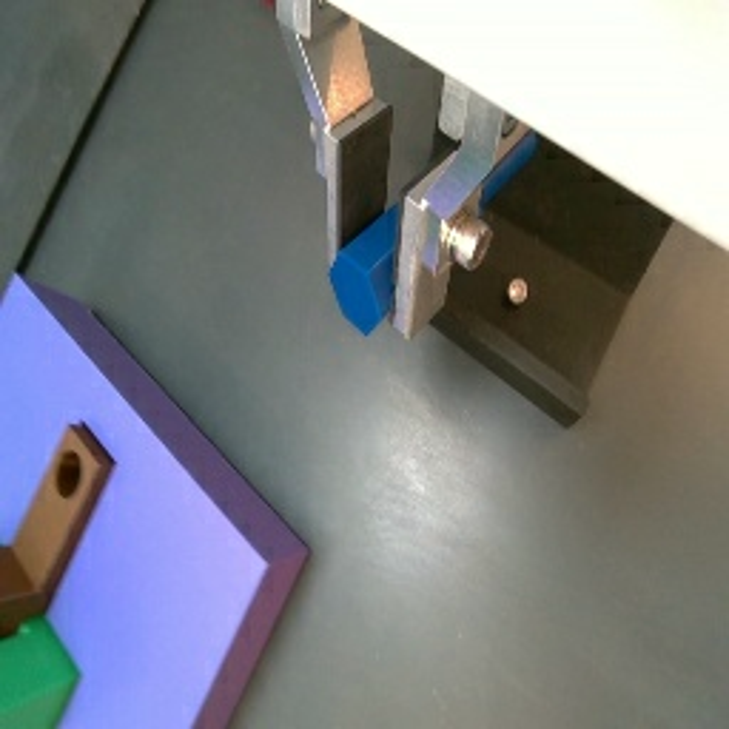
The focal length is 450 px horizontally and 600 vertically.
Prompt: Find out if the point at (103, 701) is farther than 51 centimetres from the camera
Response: No.

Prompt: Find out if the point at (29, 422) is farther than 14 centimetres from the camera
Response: Yes.

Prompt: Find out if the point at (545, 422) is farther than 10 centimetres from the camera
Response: Yes.

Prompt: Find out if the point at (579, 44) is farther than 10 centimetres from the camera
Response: No.

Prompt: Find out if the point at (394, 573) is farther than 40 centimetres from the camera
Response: No.

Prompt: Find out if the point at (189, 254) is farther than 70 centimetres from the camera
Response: No.

